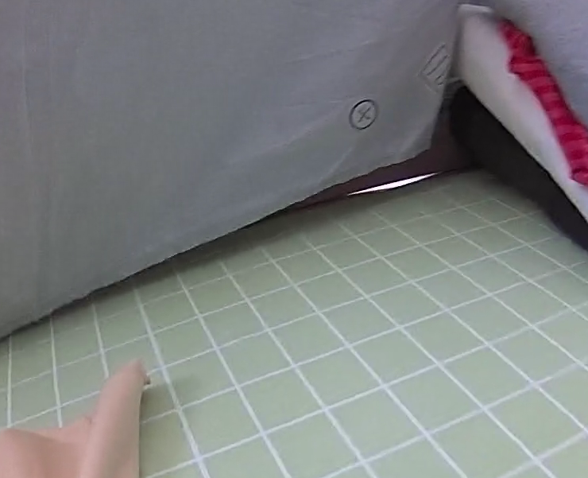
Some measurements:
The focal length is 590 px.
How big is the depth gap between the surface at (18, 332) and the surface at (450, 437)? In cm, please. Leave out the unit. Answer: 17.0
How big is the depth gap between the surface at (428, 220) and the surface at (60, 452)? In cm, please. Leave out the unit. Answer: 22.3
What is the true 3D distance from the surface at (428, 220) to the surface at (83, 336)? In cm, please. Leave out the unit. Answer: 31.9
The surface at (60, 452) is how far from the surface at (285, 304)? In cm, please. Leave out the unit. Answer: 19.8
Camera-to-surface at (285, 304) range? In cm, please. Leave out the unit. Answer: 44.3
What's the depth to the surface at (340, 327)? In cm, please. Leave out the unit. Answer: 40.5
